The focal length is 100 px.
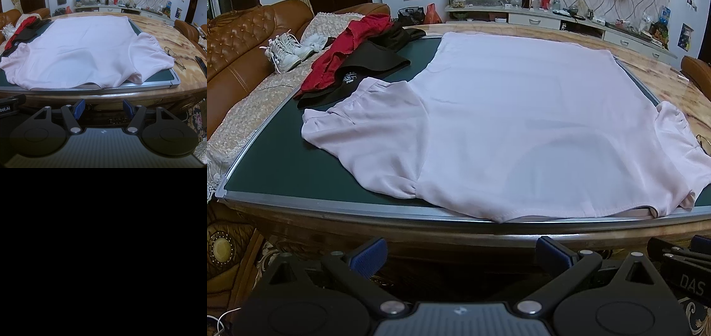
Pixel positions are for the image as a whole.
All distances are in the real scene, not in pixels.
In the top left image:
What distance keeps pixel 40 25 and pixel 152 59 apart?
2.210 feet

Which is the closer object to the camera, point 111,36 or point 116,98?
point 116,98

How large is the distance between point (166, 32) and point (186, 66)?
1.205 ft

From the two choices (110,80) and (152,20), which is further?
(152,20)

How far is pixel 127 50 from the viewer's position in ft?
0.87

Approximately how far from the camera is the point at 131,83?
0.705 feet

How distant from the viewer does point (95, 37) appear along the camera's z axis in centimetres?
30.8

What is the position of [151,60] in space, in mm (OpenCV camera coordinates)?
(144, -65, 267)

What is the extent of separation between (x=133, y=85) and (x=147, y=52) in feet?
0.50

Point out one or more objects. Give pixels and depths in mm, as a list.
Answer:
- table (162, 32): 504 mm

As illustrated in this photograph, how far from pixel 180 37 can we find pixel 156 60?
586 millimetres

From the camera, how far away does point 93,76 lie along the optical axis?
200 mm

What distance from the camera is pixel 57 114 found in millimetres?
77

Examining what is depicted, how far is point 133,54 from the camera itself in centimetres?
27.2

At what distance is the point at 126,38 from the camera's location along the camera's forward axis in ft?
1.04

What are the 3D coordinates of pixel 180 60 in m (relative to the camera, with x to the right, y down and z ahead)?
(0.329, -0.089, 0.319)

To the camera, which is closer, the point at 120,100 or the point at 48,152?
the point at 48,152

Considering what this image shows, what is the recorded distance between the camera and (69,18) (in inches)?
19.41
